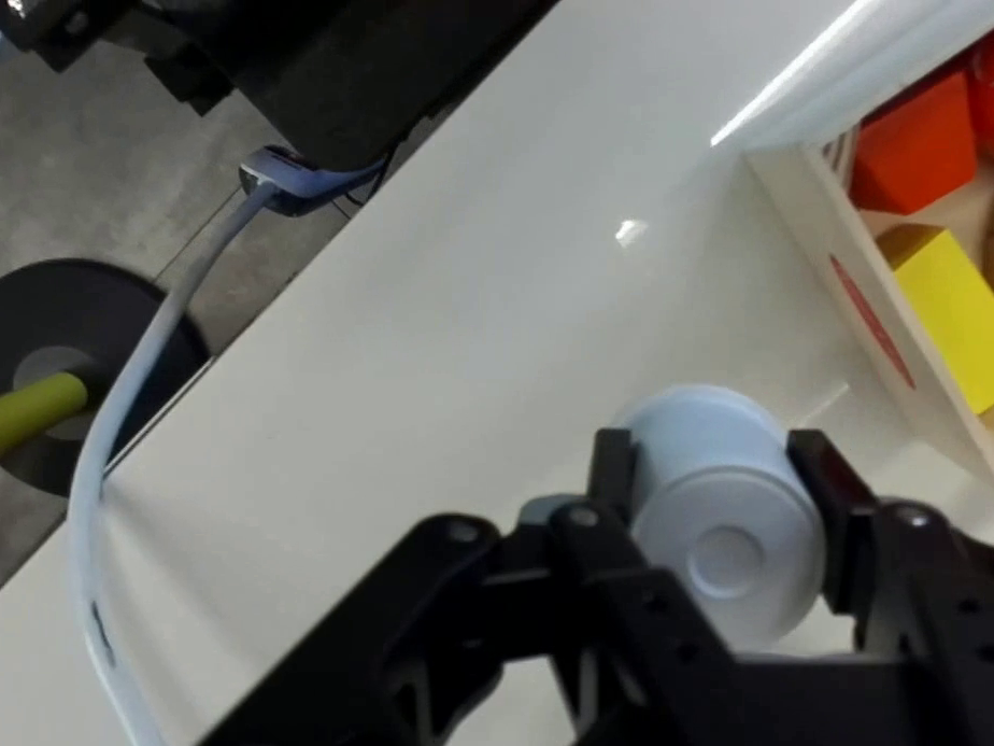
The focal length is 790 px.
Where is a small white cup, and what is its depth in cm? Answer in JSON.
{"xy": [724, 515], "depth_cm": 14.3}
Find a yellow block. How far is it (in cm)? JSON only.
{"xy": [978, 337], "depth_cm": 26.1}
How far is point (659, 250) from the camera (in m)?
0.287
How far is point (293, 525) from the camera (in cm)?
31.0
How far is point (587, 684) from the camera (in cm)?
10.8
